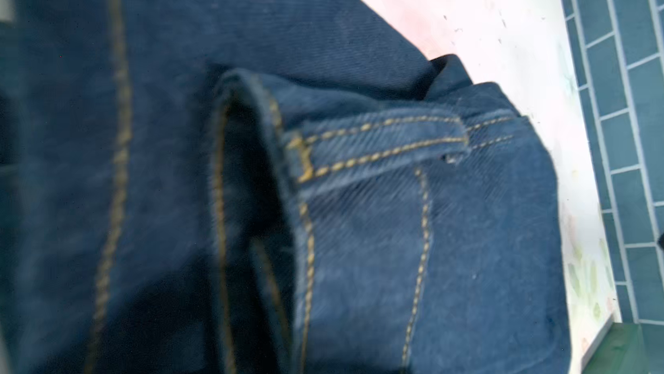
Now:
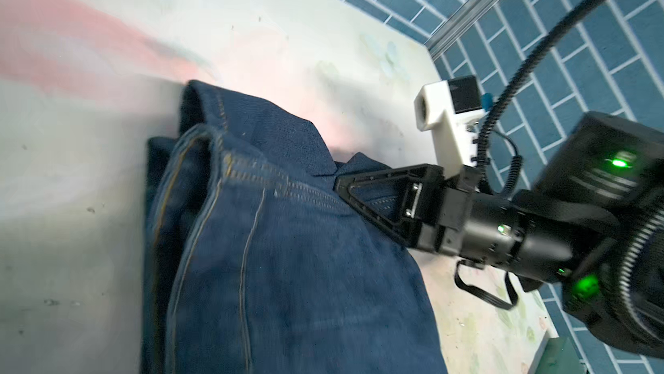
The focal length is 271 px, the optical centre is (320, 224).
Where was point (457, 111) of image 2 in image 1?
moved
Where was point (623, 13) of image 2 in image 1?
out of view
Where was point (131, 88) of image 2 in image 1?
out of view
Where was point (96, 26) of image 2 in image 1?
out of view
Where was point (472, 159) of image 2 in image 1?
moved
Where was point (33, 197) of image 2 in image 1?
out of view
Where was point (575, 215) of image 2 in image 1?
moved
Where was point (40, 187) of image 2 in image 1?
out of view
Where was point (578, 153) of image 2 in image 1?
moved
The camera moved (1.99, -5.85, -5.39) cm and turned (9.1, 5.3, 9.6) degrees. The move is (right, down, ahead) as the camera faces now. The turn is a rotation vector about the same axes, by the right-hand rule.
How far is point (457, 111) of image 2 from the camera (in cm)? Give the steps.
In image 1: it moved, so can't triangulate
Estimated depth: about 21.4 cm
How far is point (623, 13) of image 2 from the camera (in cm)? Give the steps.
In image 1: out of view, so can't triangulate
Estimated depth: about 44.4 cm
